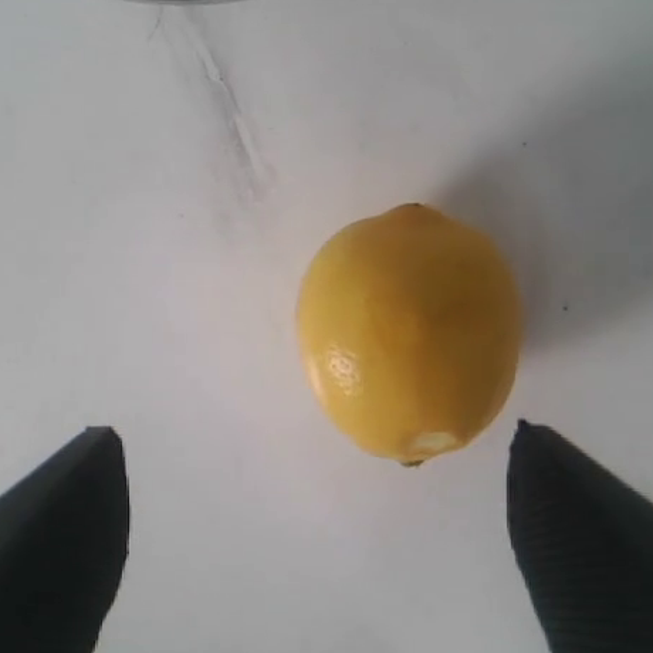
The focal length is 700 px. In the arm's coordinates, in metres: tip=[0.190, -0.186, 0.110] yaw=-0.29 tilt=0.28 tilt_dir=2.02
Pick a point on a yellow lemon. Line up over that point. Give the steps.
Yellow lemon: at (409, 332)
Spot straight below the gripper: (351, 396)
Error right in the image ~ 0.013 m
Error up in the image ~ 0.016 m
Image right, in the arm's axes = (cos(yaw), sin(yaw)) = (cos(-0.29), sin(-0.29)) = (0.958, -0.286)
Image up, in the arm's axes = (-sin(yaw), cos(yaw)) = (0.286, 0.958)
Move = error right * image right + error up * image up = 0.013 * (0.958, -0.286) + 0.016 * (0.286, 0.958) = (0.017, 0.012) m
Target = tip + move = (0.190, -0.186) + (0.017, 0.012) = (0.207, -0.174) m
Length of the move = sqrt(0.017**2 + 0.012**2) = 0.021 m
Lined up before moving (within 0.02 m)? 0.021 >= 0.02, so no
